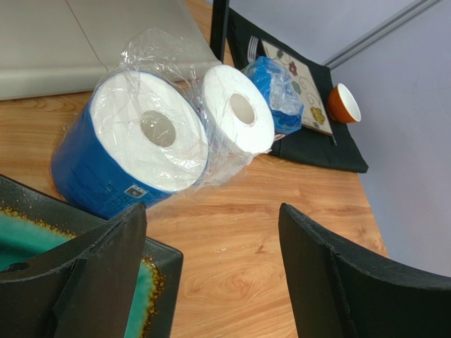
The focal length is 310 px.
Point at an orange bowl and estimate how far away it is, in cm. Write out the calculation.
Pixel: (344, 111)
Opposite edges: (333, 89), (349, 122)
Apparent span = √((349 - 333)² + (122 - 89)²) = 37 px
True span ≈ 9.9 cm
Depth = focal length · true span / apparent span = 310 · 9.9 / 37 = 82.9 cm
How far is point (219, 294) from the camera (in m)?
0.365
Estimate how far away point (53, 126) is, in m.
0.303
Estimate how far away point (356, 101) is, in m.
0.904
